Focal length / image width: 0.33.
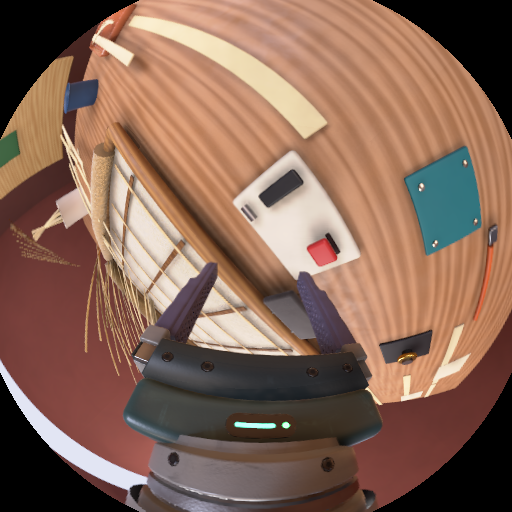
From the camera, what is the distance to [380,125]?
91 millimetres

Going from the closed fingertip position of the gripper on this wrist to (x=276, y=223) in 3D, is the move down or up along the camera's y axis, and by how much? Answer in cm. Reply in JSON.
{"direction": "up", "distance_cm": 5.6}

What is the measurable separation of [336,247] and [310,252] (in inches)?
1.19

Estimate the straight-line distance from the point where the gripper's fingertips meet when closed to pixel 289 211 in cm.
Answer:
7.6

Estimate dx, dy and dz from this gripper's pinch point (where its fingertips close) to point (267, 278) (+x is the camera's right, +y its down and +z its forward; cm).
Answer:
(1.6, 1.7, 10.1)

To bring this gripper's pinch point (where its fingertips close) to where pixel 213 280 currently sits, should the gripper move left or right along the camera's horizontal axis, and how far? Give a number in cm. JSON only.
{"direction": "left", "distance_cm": 4.1}

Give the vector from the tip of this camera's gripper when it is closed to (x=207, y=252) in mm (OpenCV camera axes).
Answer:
(-72, -24, 69)

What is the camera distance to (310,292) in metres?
0.126

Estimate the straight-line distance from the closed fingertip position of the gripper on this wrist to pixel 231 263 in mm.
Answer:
96

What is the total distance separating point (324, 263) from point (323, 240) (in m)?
0.028

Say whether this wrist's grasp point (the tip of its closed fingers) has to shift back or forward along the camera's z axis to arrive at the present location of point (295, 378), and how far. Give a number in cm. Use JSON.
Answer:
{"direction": "back", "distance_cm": 12.1}

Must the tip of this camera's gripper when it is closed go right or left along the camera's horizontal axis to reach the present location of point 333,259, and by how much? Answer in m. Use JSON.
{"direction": "right", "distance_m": 0.080}

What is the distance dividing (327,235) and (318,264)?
0.034 meters

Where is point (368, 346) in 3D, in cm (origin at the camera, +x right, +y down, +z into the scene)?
(23.9, 19.2, 26.9)

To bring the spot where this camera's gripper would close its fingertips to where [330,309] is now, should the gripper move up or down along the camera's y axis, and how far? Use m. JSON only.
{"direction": "down", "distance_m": 0.018}

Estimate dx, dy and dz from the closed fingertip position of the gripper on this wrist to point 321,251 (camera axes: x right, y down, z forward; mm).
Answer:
(66, -23, 1)

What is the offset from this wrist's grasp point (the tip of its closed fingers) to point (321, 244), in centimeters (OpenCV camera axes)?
(6.5, -3.0, -0.4)

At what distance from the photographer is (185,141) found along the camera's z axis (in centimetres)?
17.9

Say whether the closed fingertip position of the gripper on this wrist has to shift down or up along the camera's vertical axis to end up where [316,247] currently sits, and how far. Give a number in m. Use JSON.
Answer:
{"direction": "up", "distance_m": 0.027}

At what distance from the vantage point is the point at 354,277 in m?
0.198
